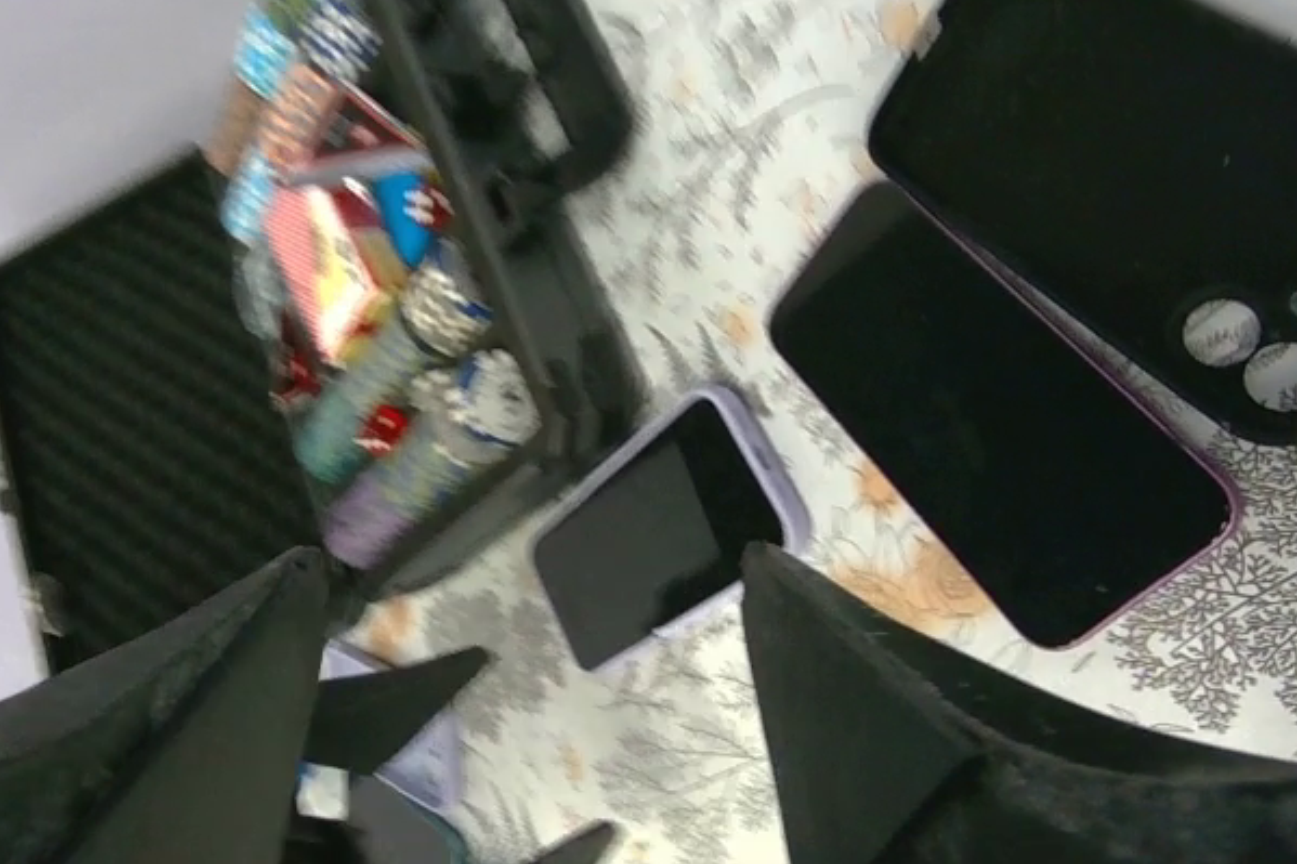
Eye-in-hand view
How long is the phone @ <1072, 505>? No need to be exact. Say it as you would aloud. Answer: Six inches
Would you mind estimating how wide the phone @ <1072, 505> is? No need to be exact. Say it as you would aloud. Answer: Three inches
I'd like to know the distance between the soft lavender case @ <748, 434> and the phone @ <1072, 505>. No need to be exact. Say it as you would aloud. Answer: Five inches
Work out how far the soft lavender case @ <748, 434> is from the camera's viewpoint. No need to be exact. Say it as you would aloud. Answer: Fourteen inches
